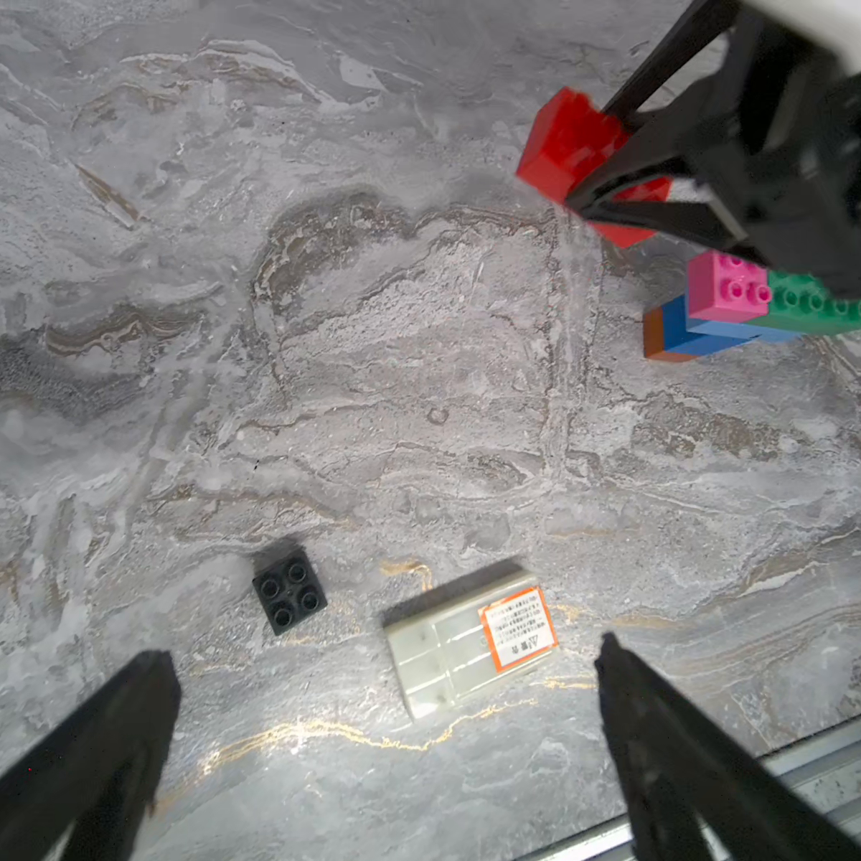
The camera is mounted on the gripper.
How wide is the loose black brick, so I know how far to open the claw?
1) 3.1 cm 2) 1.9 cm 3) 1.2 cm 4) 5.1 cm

1) 3.1 cm

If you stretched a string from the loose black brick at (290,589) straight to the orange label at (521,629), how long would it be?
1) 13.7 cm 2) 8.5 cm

1) 13.7 cm

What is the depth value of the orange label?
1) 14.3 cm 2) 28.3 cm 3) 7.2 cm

2) 28.3 cm

